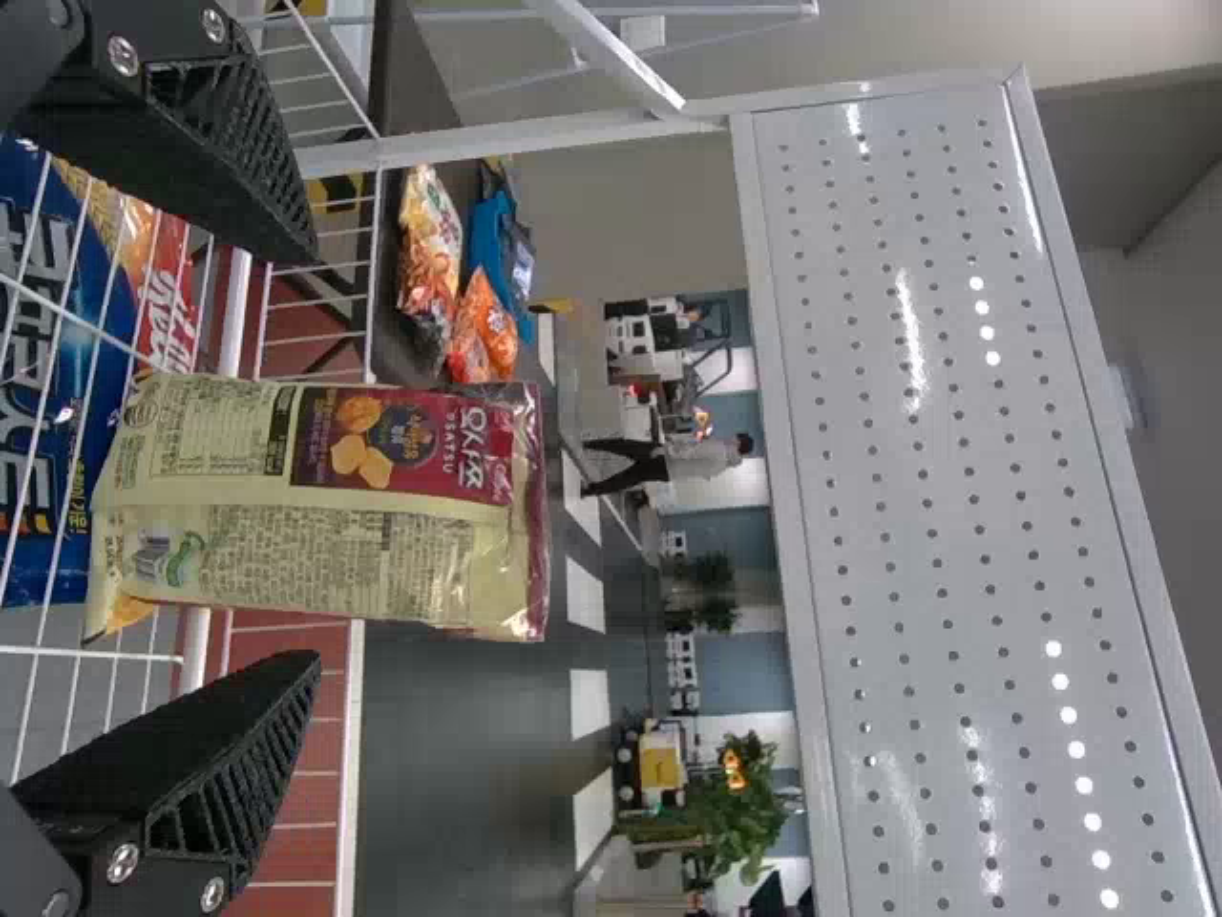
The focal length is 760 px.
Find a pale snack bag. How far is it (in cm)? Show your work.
Pixel: (388, 505)
Edges: (93, 506), (545, 508)
Apparent size = √((545 − 93)² + (508 − 506)²) = 452 px
Real size ≈ 22.8 cm
Depth = focal length × real size / apparent size = 760 × 22.8 / 452 = 38.3 cm
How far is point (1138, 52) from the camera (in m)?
1.794
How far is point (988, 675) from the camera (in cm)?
37.7
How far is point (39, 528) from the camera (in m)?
0.395
